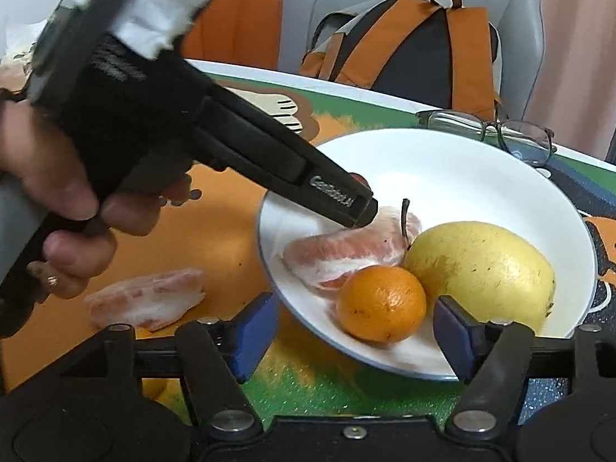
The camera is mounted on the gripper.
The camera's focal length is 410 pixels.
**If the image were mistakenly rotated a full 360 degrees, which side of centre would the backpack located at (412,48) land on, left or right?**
right

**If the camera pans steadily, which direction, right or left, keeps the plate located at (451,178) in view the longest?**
right

